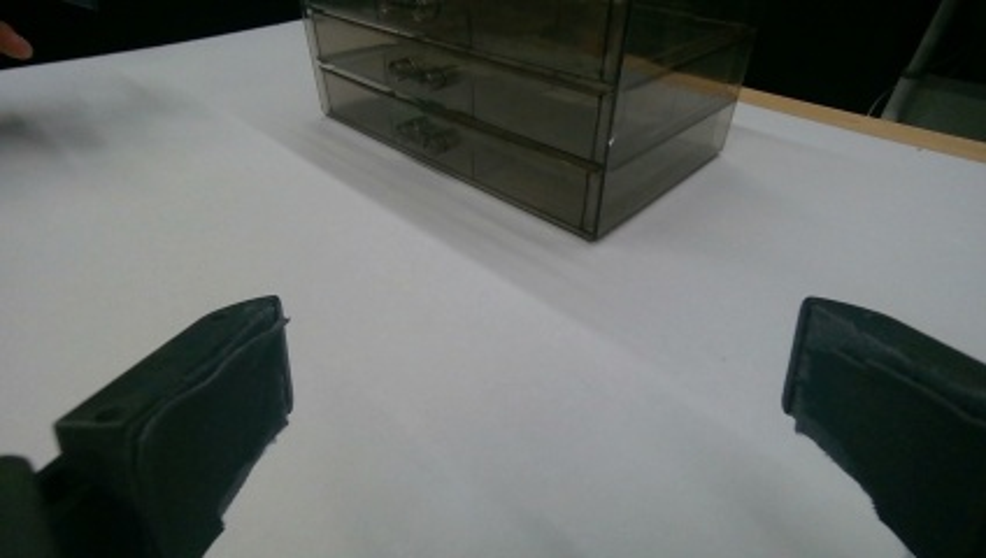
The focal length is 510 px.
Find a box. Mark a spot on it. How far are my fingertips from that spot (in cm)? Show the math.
Where the fingertips would meet: at (531, 317), depth ≈ 11.2 cm
Box: at (524, 94), depth ≈ 21.9 cm
Forward = object depth − fingertip depth = 21.9 − 11.2 = 10.7 cm
Right of the fingertips ≈ 0.5 cm
Down from the fingertips ≈ -8.9 cm
Straight-line distance = √(forward² + right² + down²) = √(10.7² + 0.5² + (-8.9)²) = 13.9 cm
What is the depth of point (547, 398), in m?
0.16
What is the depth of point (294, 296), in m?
0.20
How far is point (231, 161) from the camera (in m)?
0.30
